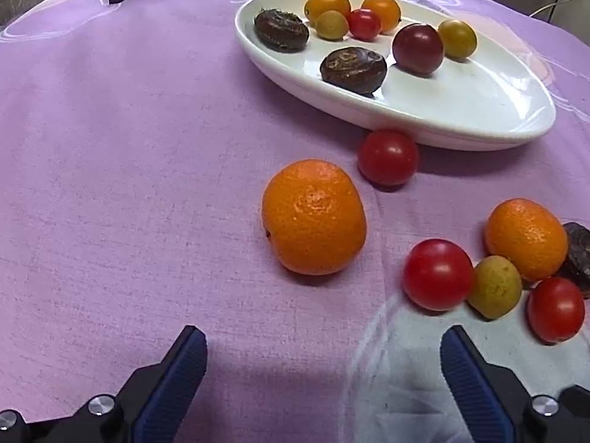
Suppose the green fruit at <495, 287> and the red tomato at <388, 157> swapped positions. From the camera's view, which side of the green fruit at <495, 287> would the red tomato at <388, 157> sit on, left or right?
right
If this photo were rotated a quarter turn clockwise, would the green fruit at <495, 287> end up above or below the red tomato at <388, 157>?
below
Which side edge of the image, right or left, would the white oval plate at <477, 108> reach if pushed sideways along the longest route out?
left
